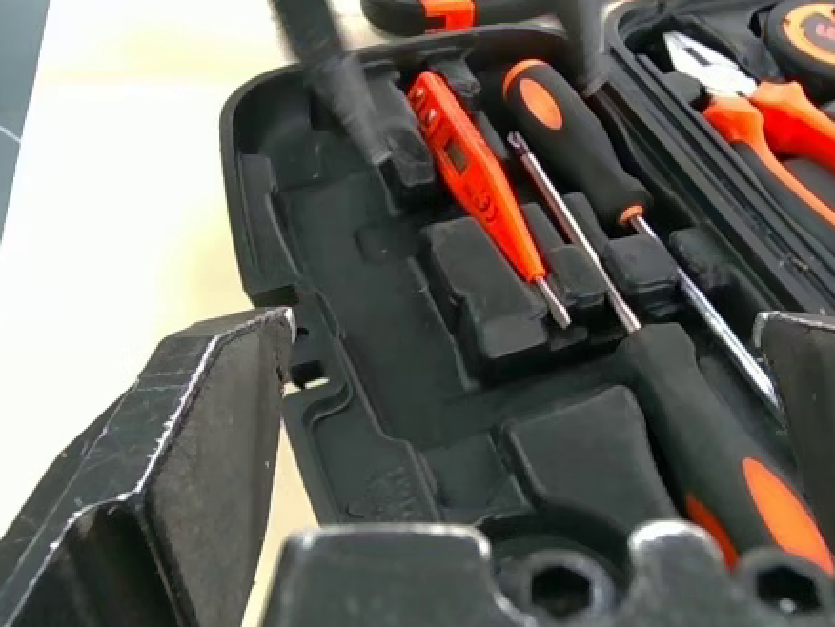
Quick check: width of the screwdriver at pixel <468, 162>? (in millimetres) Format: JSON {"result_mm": 15}
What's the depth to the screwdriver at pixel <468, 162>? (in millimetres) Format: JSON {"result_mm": 248}
